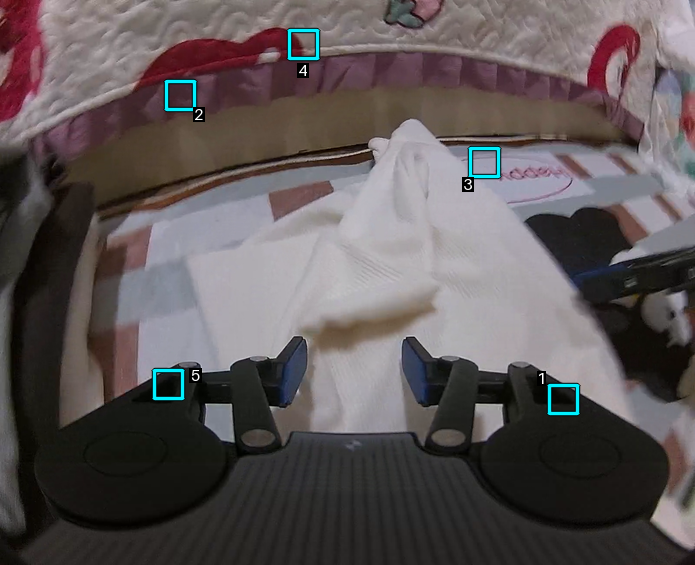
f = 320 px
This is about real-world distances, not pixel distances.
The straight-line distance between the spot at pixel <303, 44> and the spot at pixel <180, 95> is 14.8 centimetres.
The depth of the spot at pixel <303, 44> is 28.8 centimetres.
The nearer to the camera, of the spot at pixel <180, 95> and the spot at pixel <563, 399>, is the spot at pixel <563, 399>.
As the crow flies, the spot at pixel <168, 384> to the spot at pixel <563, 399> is 11.3 centimetres.
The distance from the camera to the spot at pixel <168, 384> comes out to 8.2 centimetres.
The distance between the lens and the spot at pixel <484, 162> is 35.8 centimetres.
